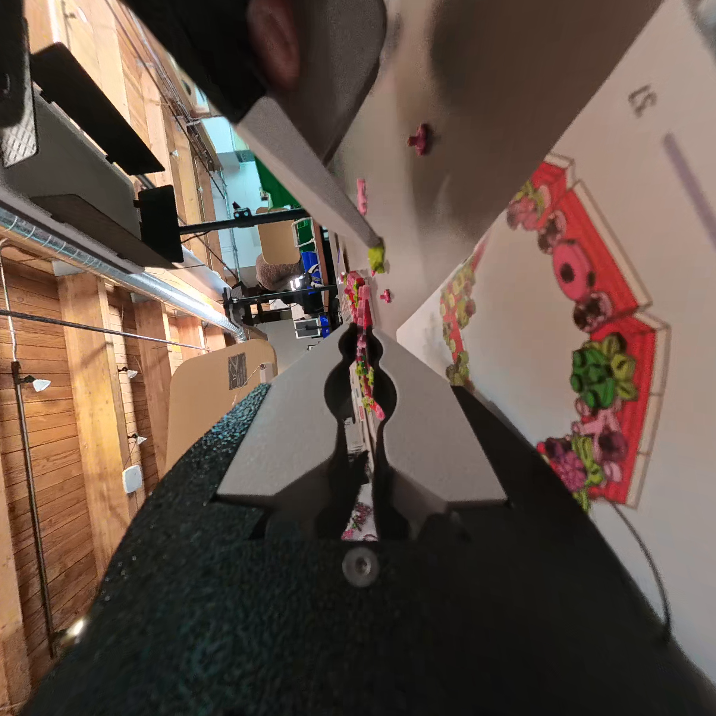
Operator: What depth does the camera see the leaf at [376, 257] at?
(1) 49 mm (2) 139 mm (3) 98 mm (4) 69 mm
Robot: 2
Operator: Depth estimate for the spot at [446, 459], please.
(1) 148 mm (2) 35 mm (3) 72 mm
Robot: 3
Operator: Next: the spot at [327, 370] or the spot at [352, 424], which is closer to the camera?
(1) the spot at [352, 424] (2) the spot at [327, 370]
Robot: 2
